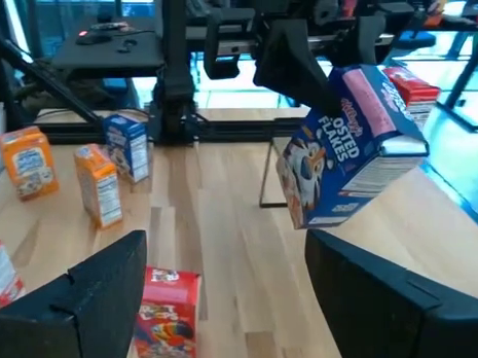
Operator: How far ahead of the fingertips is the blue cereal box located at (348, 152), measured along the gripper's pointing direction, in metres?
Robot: 0.124 m
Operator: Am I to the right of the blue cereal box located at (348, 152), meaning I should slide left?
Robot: no
